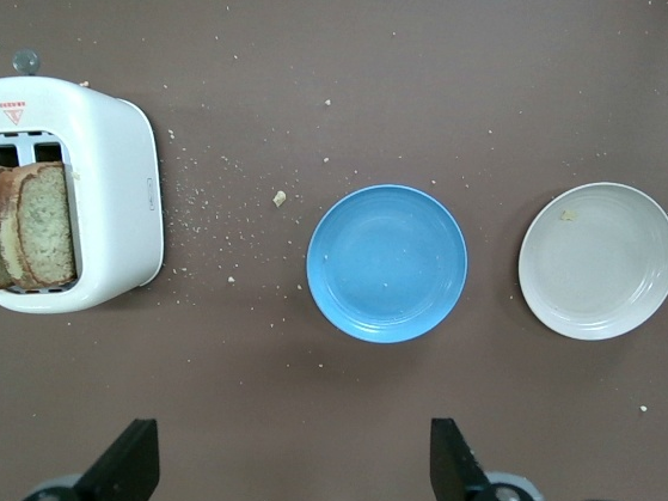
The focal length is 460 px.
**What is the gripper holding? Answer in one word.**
Nothing

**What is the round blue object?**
A plate

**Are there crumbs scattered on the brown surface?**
Yes, there are

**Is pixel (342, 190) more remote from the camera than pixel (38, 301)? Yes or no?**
Yes.

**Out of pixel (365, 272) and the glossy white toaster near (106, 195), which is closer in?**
The nearer one is the glossy white toaster near (106, 195).

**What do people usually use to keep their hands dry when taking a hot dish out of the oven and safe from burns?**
Oven mitts

